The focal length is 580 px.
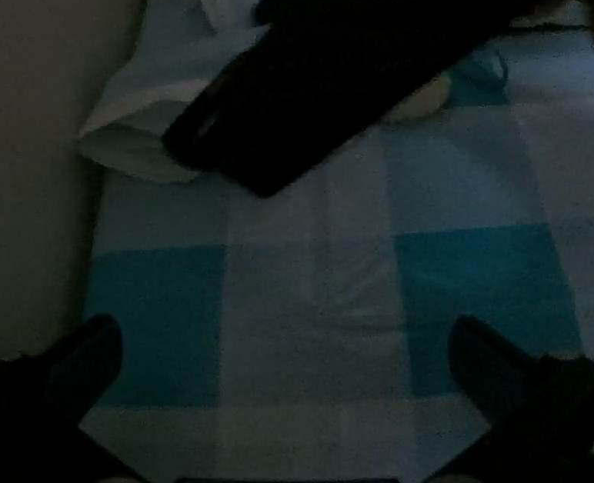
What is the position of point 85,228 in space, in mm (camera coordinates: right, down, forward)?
(-80, -4, 208)

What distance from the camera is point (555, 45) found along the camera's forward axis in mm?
230

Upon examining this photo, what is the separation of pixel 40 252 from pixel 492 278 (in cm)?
14.6

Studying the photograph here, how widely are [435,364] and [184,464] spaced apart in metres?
0.078

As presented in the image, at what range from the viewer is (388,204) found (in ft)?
0.638

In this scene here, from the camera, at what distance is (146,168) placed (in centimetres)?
20.8

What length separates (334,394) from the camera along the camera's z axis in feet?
0.532

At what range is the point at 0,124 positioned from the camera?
151mm

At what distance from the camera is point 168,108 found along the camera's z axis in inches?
7.38

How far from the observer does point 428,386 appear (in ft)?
0.527

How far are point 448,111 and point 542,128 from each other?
0.124 feet

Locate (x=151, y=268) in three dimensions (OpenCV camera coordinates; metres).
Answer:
(-0.049, 0.009, 0.191)

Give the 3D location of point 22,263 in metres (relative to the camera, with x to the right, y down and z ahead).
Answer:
(-0.084, 0.008, 0.163)

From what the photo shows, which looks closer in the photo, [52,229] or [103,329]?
[103,329]

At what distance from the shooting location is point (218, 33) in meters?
0.239

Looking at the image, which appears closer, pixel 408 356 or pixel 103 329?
pixel 103 329

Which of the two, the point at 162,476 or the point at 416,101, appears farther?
the point at 416,101

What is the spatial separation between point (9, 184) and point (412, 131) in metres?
0.143

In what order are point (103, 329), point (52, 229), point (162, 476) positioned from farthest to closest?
point (52, 229)
point (162, 476)
point (103, 329)

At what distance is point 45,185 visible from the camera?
7.06 inches

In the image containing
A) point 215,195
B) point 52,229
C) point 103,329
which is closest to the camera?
point 103,329

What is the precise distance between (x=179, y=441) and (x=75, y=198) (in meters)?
0.099

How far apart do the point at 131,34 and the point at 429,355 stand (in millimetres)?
209
